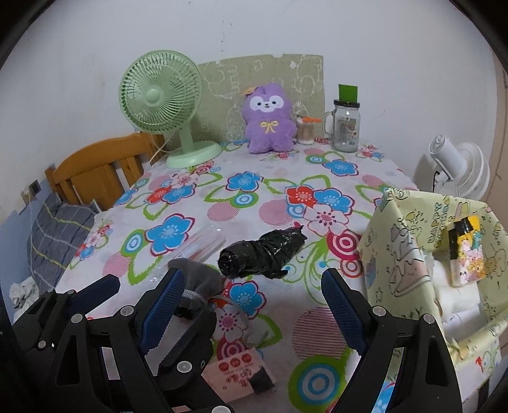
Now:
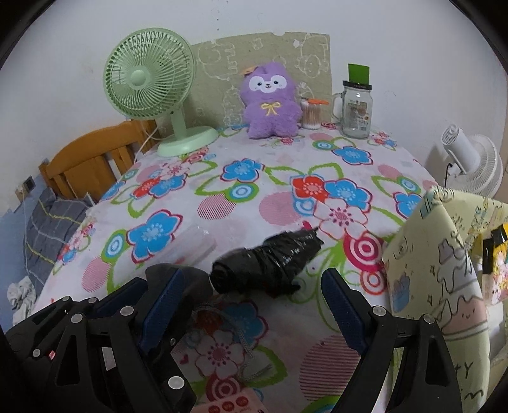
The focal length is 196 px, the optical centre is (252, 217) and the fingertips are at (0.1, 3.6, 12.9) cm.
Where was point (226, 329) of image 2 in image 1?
[233, 303]
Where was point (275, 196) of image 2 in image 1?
[272, 203]
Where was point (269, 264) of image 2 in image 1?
[263, 253]
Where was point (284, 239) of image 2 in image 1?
[274, 235]
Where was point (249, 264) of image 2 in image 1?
[247, 251]
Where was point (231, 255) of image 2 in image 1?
[234, 245]
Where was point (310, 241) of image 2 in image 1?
[294, 236]
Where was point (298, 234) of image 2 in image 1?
[287, 231]
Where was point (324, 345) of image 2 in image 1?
[311, 313]
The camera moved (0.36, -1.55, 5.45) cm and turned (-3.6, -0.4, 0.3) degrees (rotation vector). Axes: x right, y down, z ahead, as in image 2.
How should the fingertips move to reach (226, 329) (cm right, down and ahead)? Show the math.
In image 1: (233, 303)
Lens distortion: too large to triangulate
Depth by eye ≈ 14.3 cm
Right of the camera ≈ -2.2 cm
Down from the camera ≈ 9.3 cm
Offset = (right, down, depth) - fingertips = (-2.2, 9.3, 14.3) - (0.1, 3.6, 12.9) = (-2.3, 5.7, 1.4) cm
Is that point where the fingertips would close? no
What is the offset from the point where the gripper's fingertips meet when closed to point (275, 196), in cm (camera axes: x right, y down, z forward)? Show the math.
In image 1: (272, 203)
Lens distortion: small
Without the rotation = (272, 203) rotated by (3.6, 0.4, -0.3) degrees = (273, 190)
Disparity in y = 190 - 196 = -6 px, too small to triangulate
Depth by eye ≈ 26.3 cm
Right of the camera = (x - centre x) * depth / focal length = (275 - 252) * 26.3 / 196 = 3.1 cm
Down from the camera = (y - centre y) * depth / focal length = (196 - 217) * 26.3 / 196 = -2.8 cm
Offset = (right, down, depth) - fingertips = (3.1, -2.8, 26.3) - (0.1, 3.6, 12.9) = (3.0, -6.4, 13.4) cm
Is that point where the fingertips would close? no
